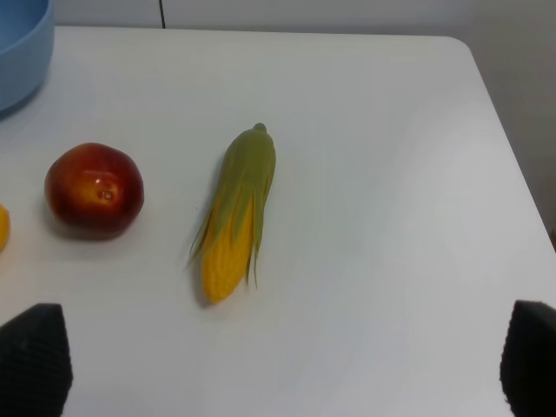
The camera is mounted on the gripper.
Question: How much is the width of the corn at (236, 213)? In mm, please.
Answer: 49

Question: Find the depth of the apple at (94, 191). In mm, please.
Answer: 417

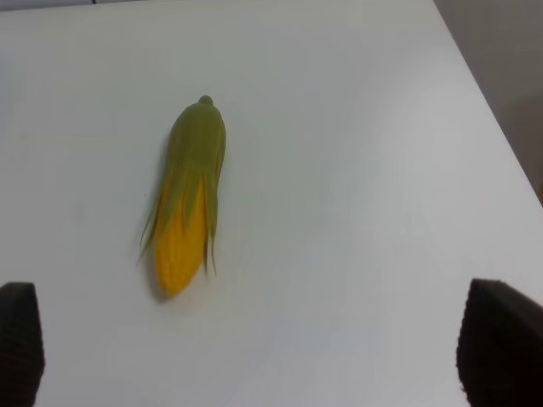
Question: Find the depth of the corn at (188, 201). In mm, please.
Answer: 444

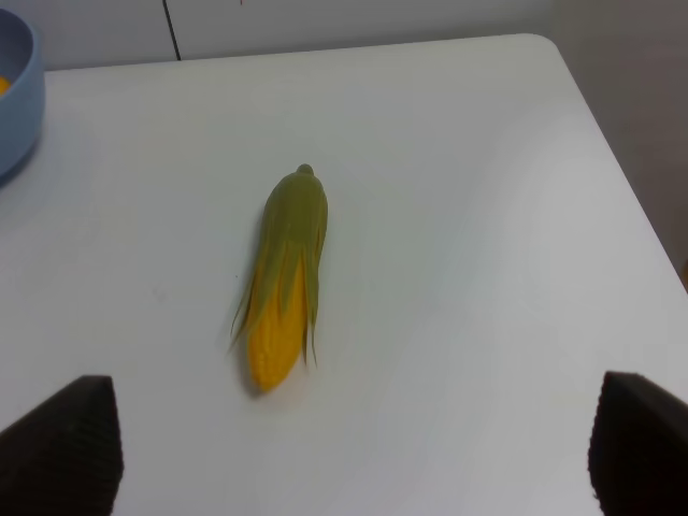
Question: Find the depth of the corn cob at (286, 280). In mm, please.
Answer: 445

